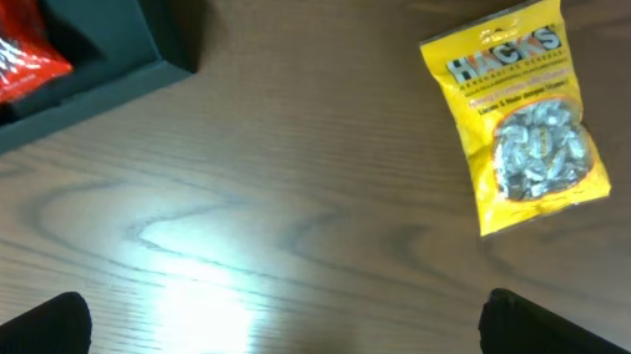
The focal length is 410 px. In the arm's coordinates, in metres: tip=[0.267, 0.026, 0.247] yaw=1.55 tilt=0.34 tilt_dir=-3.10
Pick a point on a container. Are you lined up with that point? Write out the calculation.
Container: at (155, 25)
Where the gripper would land: (290, 187)
Offset right in the image ≈ -0.095 m
Offset up in the image ≈ 0.121 m
Image right, in the arm's axes = (cos(yaw), sin(yaw)) = (cos(1.55), sin(1.55)) = (0.021, 1.000)
Image up, in the arm's axes = (-sin(yaw), cos(yaw)) = (-1.000, 0.021)
Move = offset right · image right + offset up · image up = -0.095 · (0.021, 1.000) + 0.121 · (-1.000, 0.021) = (-0.123, -0.092) m
Goal = tip + move = (0.267, 0.026) + (-0.123, -0.092) = (0.144, -0.066) m
Length of the move = √((-0.123)² + (-0.092)²) = 0.154 m
Lined up (within 0.02 m)? 0.154 ≥ 0.02, so no
